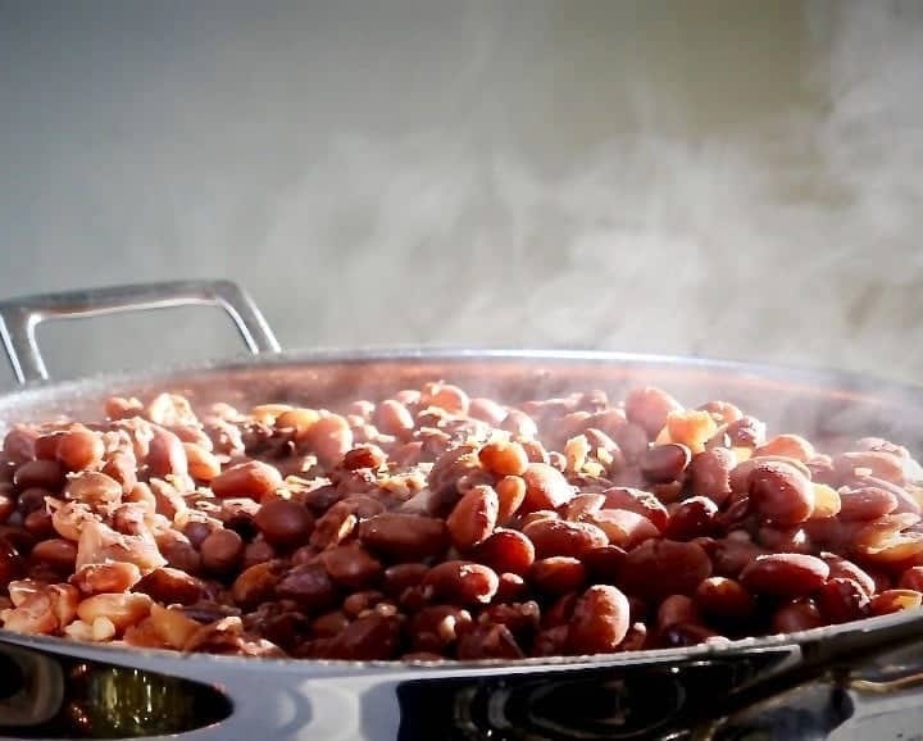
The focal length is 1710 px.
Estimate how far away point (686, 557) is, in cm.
27.9
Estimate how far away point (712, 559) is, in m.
0.285
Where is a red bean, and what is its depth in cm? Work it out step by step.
Position in the image: (405, 535)
Edges: (359, 531), (448, 539)
Span in pixels = sqrt((448 - 359)^2 + (539 - 531)^2) = 89 px
Real span: about 1.5 cm
Depth = focal length * real span / span in pixels = 1710 * 1.5 / 89 = 28.8 cm
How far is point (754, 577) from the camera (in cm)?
27.3
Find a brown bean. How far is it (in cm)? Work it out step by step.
Position in the image: (785, 574)
Edges: (740, 577), (828, 573)
Span in pixels = sqrt((828 - 740)^2 + (577 - 573)^2) = 88 px
Real span: about 1.4 cm
Depth = focal length * real span / span in pixels = 1710 * 1.4 / 88 = 27.2 cm
